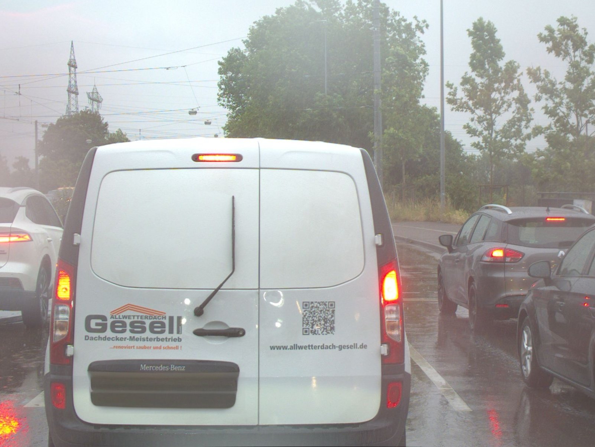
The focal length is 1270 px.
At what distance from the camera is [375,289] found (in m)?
5.81

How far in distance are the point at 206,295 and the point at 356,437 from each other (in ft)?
3.05

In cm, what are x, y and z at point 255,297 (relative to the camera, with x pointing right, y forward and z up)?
(-19, 577, -33)

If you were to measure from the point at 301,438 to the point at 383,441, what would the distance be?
0.37m

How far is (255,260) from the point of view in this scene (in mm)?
5762

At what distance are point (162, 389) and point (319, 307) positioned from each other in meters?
0.80

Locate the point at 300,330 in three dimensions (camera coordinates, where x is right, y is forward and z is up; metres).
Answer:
(0.02, 5.77, -0.48)

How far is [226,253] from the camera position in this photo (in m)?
5.78

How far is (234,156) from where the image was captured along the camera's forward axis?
5.86m

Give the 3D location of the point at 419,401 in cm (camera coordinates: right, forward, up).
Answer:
(57, 589, -82)

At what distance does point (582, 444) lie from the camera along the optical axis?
785 centimetres

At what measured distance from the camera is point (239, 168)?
5861mm

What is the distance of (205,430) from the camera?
574cm

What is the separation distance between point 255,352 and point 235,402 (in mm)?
235

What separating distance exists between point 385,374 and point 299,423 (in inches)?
17.6

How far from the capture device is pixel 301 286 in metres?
5.79

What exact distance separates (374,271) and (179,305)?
0.90 m

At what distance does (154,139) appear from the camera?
5824mm
